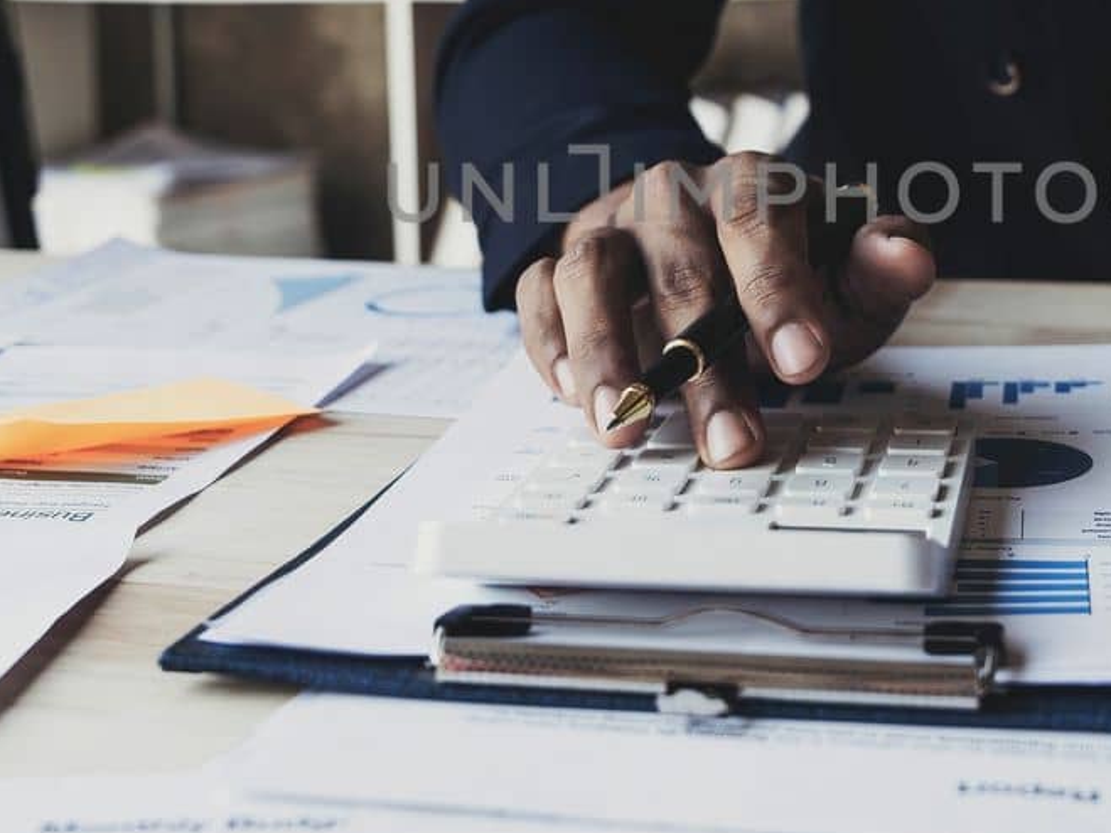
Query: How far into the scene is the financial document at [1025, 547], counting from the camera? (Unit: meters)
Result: About 0.483m.
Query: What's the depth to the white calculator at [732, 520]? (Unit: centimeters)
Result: 45.3cm, roughly.
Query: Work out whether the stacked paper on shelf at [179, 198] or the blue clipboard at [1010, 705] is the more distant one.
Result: The stacked paper on shelf, by depth.
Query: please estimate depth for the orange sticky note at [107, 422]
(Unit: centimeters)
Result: About 59.9cm.
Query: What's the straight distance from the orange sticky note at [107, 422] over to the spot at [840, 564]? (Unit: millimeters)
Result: Straight line: 265mm.
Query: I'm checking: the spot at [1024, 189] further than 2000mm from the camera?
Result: No
